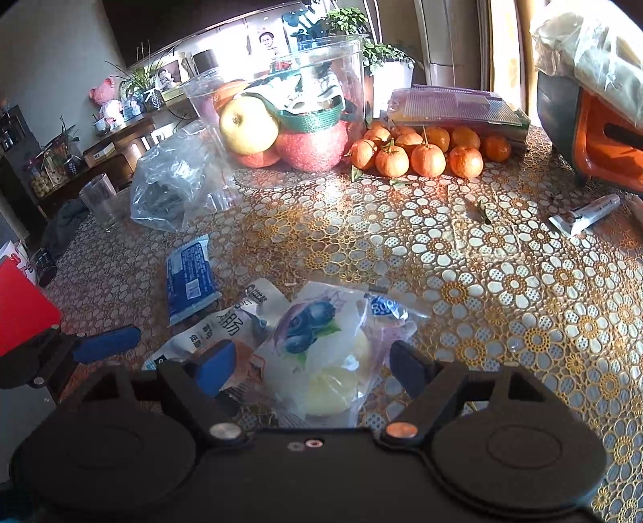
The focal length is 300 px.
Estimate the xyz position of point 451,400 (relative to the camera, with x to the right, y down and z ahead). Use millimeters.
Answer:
(36, 33, 69)

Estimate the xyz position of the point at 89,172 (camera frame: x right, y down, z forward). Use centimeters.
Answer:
(-150.4, -67.9, 149.0)

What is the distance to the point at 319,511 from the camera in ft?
0.120

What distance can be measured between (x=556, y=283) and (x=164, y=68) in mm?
2016

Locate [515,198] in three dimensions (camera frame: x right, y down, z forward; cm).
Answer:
(19.6, -7.5, 23.9)

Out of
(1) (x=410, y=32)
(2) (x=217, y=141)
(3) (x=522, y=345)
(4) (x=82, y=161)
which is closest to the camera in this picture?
(3) (x=522, y=345)

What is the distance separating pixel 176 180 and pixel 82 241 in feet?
0.895

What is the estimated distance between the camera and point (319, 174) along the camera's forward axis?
0.330 m

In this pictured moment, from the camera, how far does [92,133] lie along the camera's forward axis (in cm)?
155.4

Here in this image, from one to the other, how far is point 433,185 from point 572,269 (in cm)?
15.8

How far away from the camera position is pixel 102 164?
1468 millimetres

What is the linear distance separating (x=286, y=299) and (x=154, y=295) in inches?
5.67

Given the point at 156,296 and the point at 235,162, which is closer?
the point at 156,296

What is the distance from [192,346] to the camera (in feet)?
0.640

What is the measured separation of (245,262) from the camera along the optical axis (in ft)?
0.841

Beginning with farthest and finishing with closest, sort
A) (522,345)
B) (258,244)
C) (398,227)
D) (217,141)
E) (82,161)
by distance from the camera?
(82,161), (217,141), (258,244), (398,227), (522,345)

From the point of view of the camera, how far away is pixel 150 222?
301 mm

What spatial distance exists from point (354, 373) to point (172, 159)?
0.299 metres

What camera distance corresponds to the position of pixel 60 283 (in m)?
0.328

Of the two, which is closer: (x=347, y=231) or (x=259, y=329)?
(x=259, y=329)

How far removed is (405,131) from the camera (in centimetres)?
30.7

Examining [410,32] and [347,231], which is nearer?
[347,231]

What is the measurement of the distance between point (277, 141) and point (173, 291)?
0.193 meters
